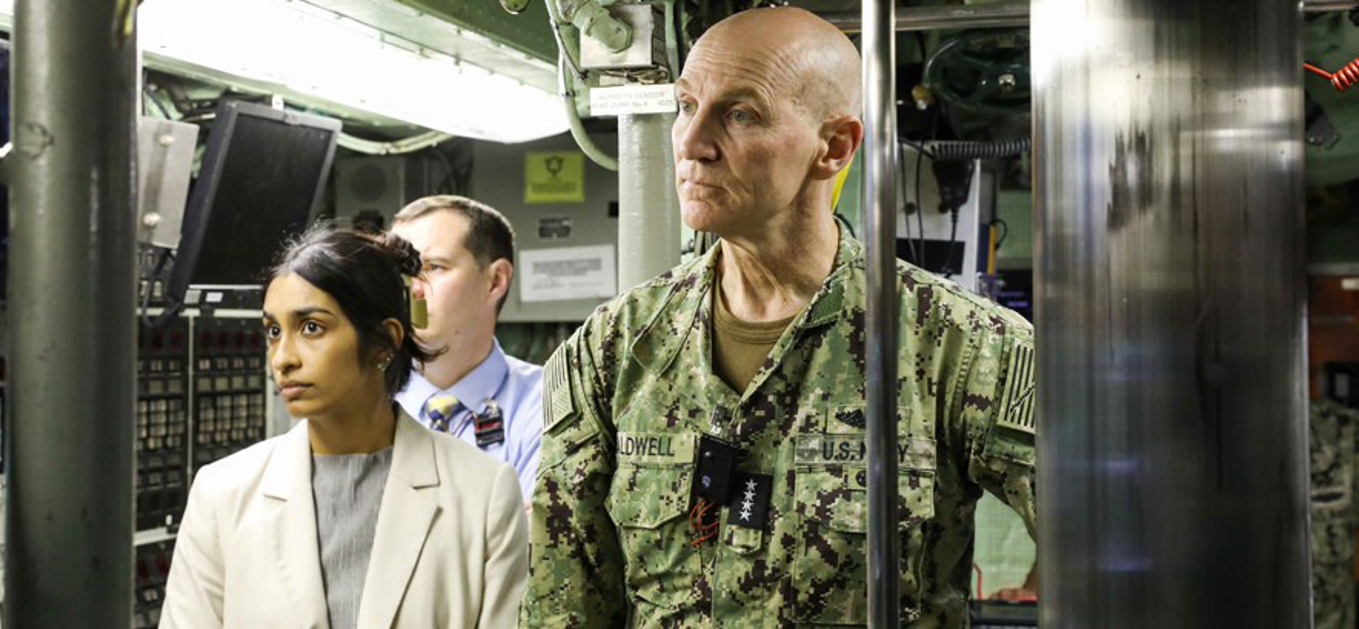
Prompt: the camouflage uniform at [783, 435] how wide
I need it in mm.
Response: 519

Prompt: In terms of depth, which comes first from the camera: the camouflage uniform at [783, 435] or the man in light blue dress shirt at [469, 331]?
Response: camouflage uniform

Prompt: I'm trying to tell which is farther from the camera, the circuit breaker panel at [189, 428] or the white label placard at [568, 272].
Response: white label placard

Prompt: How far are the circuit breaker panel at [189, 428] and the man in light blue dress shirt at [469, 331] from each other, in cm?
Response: 81.6

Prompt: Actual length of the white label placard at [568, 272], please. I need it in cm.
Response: 20.4

